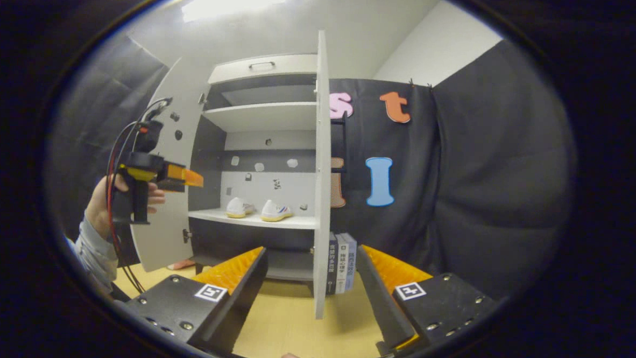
The spot at pixel (347, 306) to the spot at pixel (280, 201), how far in inches?
24.3 in.

How far back from the lens is the spot at pixel (347, 306) in inches?
17.5 in.

Which is nearer to us in this shot, the spot at pixel (235, 246) or the spot at pixel (225, 73)?
The spot at pixel (225, 73).

Estimate how far from the lens the spot at pixel (279, 269) is. [inches]
21.2 in.

Camera-to-spot at pixel (345, 266) range in inches?
20.9 in.

Let me know the depth of the spot at pixel (439, 270). [inches]
30.1 in.

